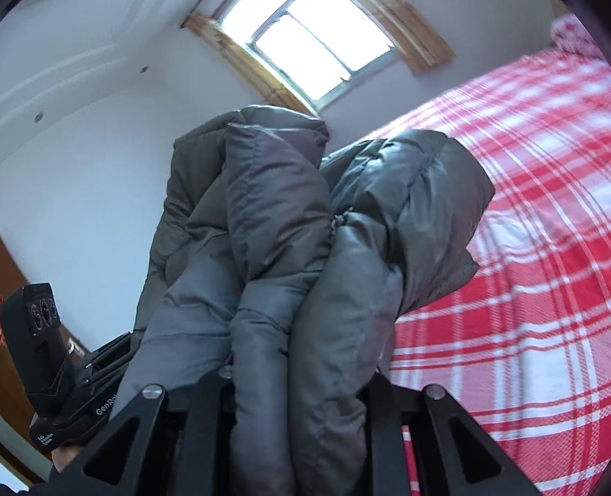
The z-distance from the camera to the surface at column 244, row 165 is 102 millimetres.
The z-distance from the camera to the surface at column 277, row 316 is 86 millimetres.
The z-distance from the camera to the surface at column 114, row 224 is 1558 millimetres.
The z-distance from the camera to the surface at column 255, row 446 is 57 millimetres.
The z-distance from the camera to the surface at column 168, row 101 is 2167 millimetres.
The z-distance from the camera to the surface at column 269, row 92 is 1869 millimetres.
